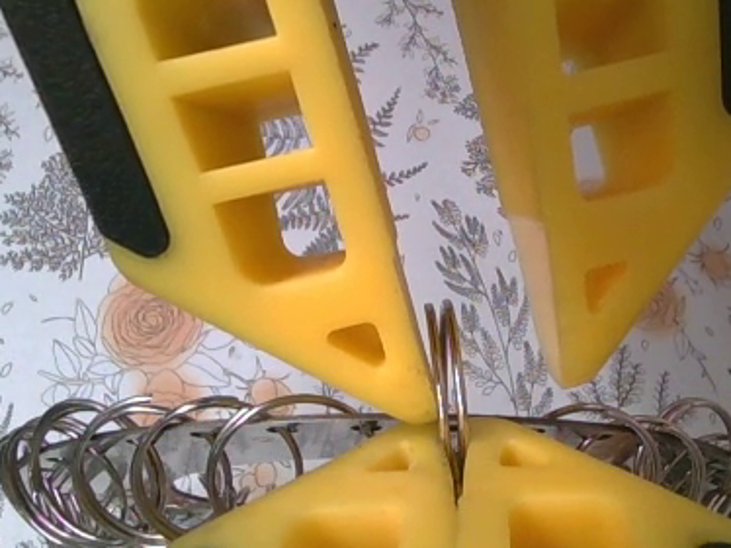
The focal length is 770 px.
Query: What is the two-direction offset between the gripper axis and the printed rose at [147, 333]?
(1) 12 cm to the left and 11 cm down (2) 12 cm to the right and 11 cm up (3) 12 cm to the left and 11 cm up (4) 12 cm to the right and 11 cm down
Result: (1)
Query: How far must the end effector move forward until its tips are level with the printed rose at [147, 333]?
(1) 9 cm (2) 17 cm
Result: (2)
